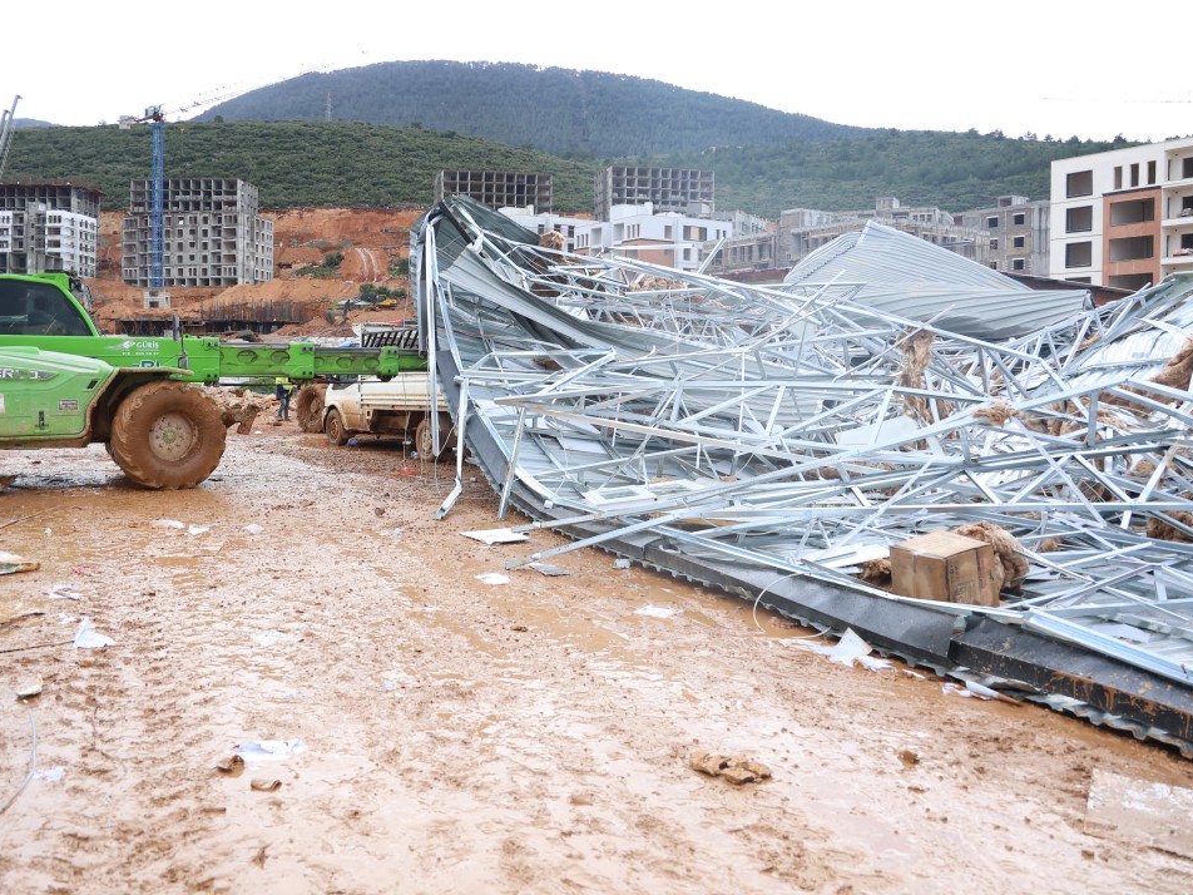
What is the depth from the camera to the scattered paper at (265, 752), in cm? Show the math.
Edges: (234, 751), (305, 747)
True size across the line of sight ≈ 28.2 cm
Size in the image = √((305 - 234)² + (751 - 747)²) = 71 px
Focal length ≈ 980 px
Depth = focal length · true size / size in the image = 980 · 28.2 / 71 = 389.2 cm
